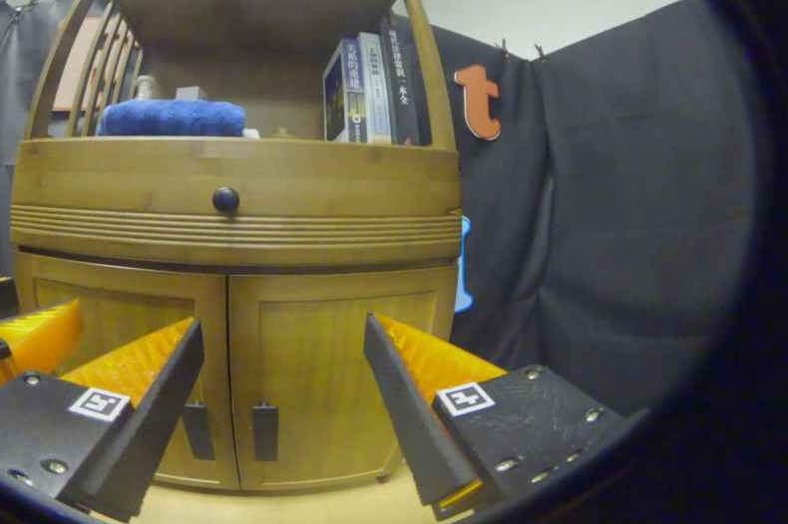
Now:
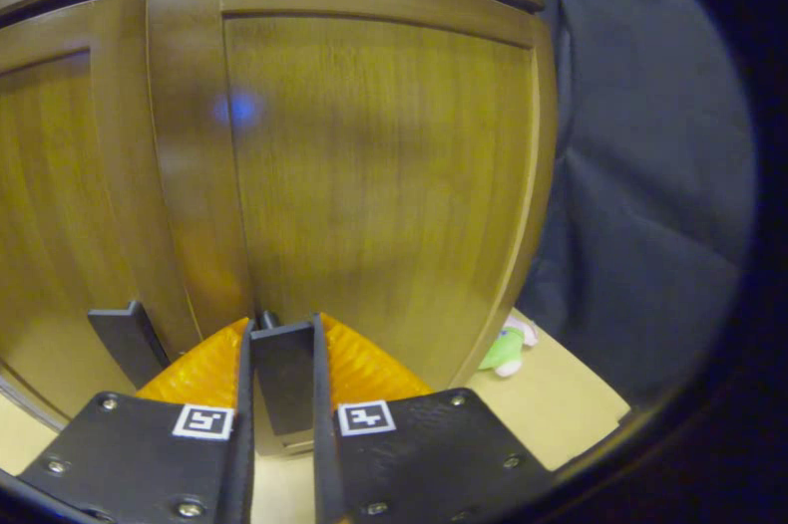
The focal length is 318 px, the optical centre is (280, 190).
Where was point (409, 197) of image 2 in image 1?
[332, 369]
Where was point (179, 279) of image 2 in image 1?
[229, 392]
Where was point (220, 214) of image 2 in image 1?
[252, 371]
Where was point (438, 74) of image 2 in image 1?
[351, 322]
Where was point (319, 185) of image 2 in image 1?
[292, 364]
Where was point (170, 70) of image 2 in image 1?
[239, 323]
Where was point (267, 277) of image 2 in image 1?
[267, 395]
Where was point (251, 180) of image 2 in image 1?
[265, 361]
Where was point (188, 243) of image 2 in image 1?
[237, 380]
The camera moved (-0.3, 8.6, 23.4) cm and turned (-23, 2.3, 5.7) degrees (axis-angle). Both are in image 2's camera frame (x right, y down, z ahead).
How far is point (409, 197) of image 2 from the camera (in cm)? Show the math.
Match in image 1: (332, 369)
Lens distortion: too large to triangulate
Estimated depth ≈ 15.4 cm
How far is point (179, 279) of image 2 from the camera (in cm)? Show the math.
Match in image 1: (229, 392)
Lens distortion: too large to triangulate
Estimated depth ≈ 14.8 cm
